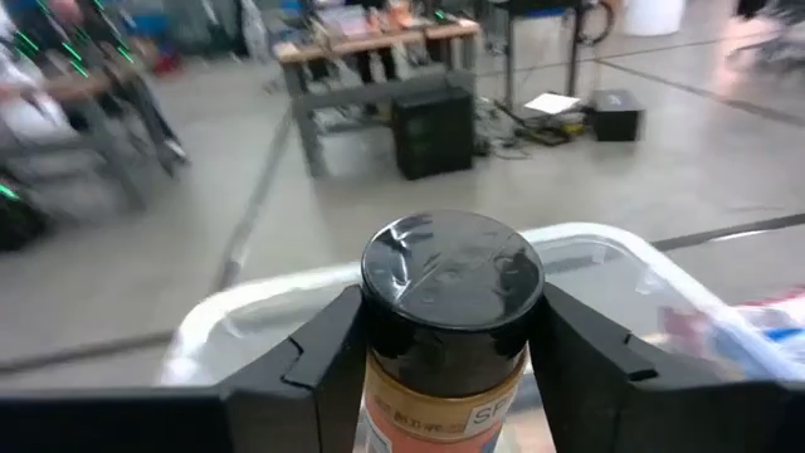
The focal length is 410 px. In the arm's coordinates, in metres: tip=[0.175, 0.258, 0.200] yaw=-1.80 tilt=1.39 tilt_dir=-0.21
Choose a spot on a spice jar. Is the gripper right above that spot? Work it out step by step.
Spice jar: pixel (443, 296)
Where the gripper would land: (443, 301)
Gap right in the image ≈ 0.000 m
Gap up in the image ≈ -0.017 m
Image right, in the arm's axes = (cos(yaw), sin(yaw)) = (cos(-1.80), sin(-1.80)) = (-0.227, -0.974)
Image up, in the arm's axes = (-sin(yaw), cos(yaw)) = (0.974, -0.227)
Move = gap right × image right + gap up × image up = 0.000 × (-0.227, -0.974) + (-0.017) × (0.974, -0.227) = (-0.017, 0.004) m
Goal = tip + move = (0.175, 0.258) + (-0.017, 0.004) = (0.158, 0.262) m
Length of the move = √((-0.017)² + 0.004²) = 0.017 m
Lined up (within 0.02 m)? 0.017 < 0.02, so yes
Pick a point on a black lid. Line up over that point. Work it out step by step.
Black lid: pixel (449, 376)
Where the gripper would land: (443, 301)
Gap right in the image ≈ 0.000 m
Gap up in the image ≈ -0.026 m
Image right, in the arm's axes = (cos(yaw), sin(yaw)) = (cos(-1.80), sin(-1.80)) = (-0.227, -0.974)
Image up, in the arm's axes = (-sin(yaw), cos(yaw)) = (0.974, -0.227)
Move = gap right × image right + gap up × image up = 0.000 × (-0.227, -0.974) + (-0.026) × (0.974, -0.227) = (-0.025, 0.006) m
Goal = tip + move = (0.175, 0.258) + (-0.025, 0.006) = (0.150, 0.264) m
Length of the move = √((-0.025)² + 0.006²) = 0.026 m
Lined up before the move (within 0.02 m)? 0.026 ≥ 0.02, so no
